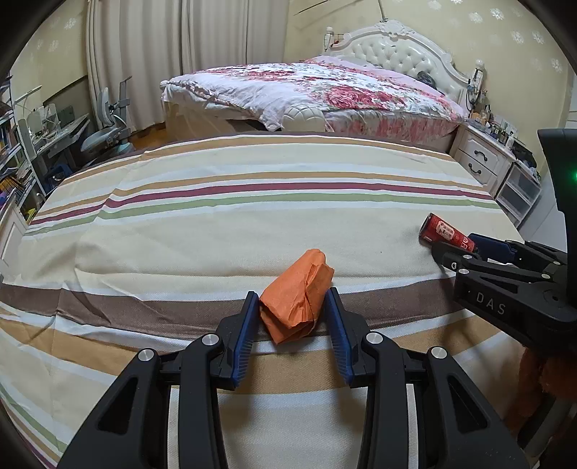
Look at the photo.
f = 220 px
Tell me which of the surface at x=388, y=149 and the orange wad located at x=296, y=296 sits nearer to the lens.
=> The orange wad located at x=296, y=296.
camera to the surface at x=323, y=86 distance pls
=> Roughly 557 mm.
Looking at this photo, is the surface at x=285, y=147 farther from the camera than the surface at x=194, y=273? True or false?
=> True.
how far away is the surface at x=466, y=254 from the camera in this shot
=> Roughly 120 mm.
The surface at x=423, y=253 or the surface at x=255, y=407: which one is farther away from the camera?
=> The surface at x=423, y=253.
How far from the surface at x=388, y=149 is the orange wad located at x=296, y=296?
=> Roughly 287 mm.
